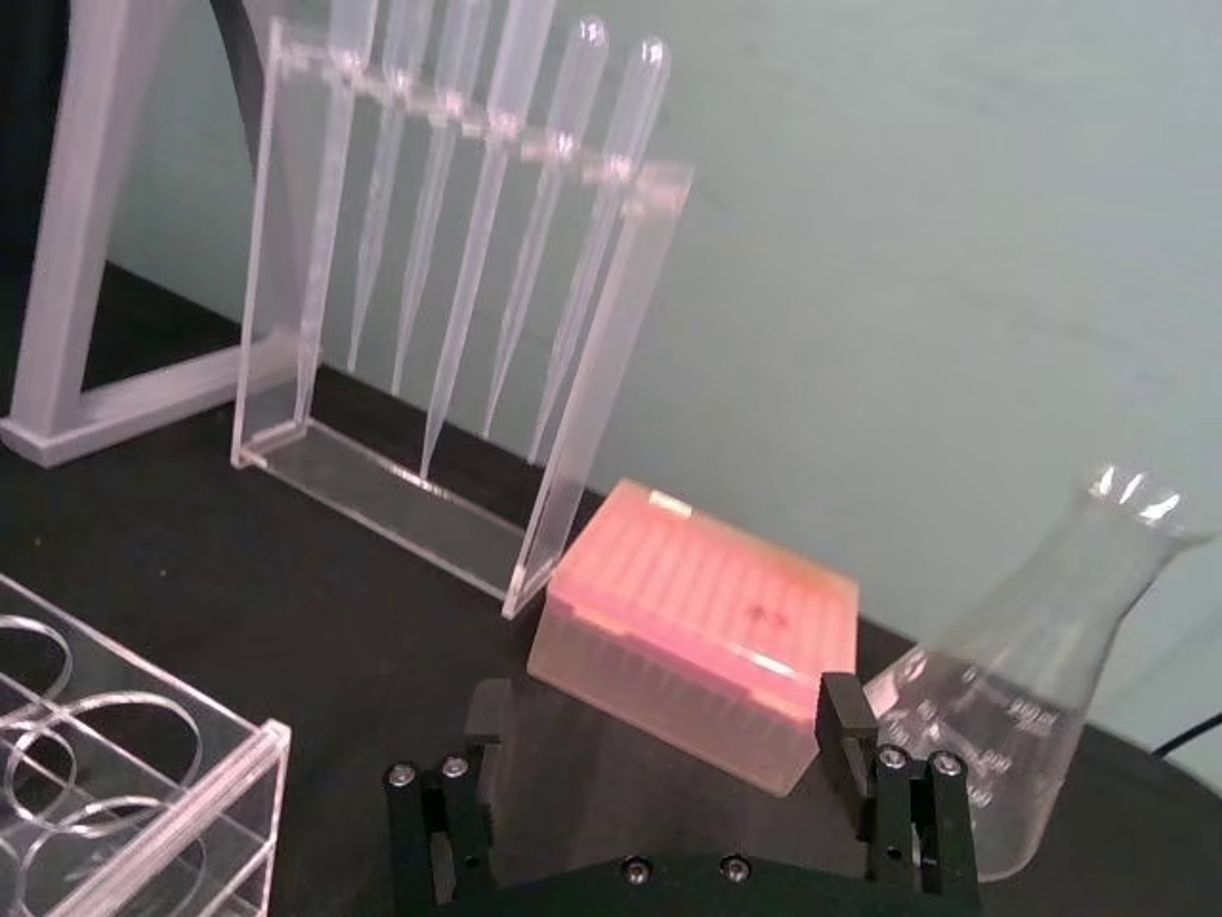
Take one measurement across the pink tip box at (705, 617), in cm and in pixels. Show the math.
Real size ≈ 9.3 cm
Endpoints: (650, 734), (746, 534)
Size in pixels = √((746 - 650)² + (734 - 534)²) = 222 px
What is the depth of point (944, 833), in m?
0.126
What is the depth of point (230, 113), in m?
0.768
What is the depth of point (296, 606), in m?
0.291
